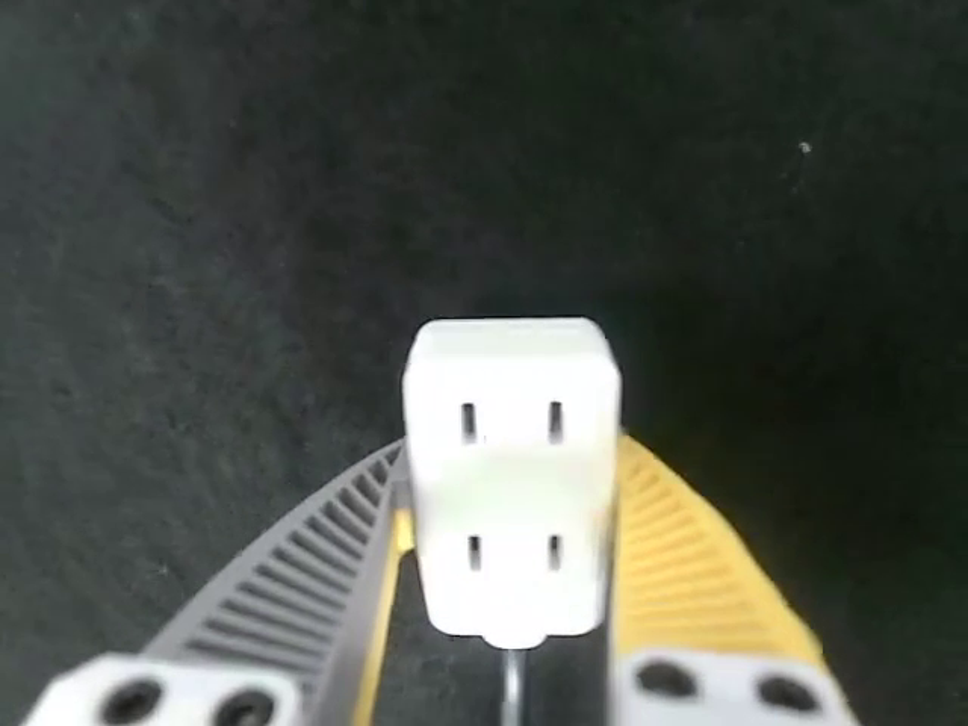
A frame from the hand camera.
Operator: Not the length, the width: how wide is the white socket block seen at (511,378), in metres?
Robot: 0.030 metres
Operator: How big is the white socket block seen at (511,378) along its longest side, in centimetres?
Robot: Estimated 5.3 centimetres.
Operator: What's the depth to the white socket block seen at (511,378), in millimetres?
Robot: Around 94 millimetres.
